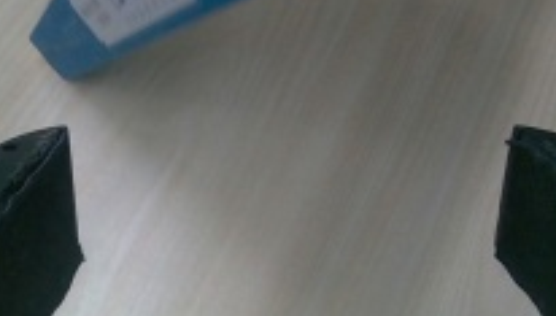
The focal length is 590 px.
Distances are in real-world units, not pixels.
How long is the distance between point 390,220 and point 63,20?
0.561 ft

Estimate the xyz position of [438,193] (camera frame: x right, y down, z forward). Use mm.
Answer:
(76, 16, 288)

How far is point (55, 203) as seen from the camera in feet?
0.281

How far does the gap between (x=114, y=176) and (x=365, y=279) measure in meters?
0.125

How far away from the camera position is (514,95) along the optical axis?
30.9 centimetres

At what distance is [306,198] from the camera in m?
0.280

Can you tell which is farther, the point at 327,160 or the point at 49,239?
the point at 327,160

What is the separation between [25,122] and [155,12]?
137mm

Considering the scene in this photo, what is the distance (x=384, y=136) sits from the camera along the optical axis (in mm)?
294

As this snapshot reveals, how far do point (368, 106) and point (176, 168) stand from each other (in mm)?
101

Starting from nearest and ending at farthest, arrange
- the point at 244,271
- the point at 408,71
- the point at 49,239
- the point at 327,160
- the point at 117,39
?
1. the point at 49,239
2. the point at 117,39
3. the point at 244,271
4. the point at 327,160
5. the point at 408,71

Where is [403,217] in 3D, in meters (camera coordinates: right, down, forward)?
(0.058, 0.027, 0.282)

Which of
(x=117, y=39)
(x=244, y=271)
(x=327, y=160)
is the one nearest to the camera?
(x=117, y=39)

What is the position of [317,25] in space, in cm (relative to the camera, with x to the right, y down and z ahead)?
(2.0, -7.1, 31.0)

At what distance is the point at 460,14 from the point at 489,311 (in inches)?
6.07

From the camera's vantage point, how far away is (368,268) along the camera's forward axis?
10.73 inches

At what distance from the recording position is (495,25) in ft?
1.057

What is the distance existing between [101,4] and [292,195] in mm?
129

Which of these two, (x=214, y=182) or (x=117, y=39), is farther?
(x=214, y=182)

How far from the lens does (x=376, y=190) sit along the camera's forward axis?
0.285 m

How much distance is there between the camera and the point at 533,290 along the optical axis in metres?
0.090

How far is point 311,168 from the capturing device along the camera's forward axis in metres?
0.284

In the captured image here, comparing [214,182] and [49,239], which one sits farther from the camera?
[214,182]
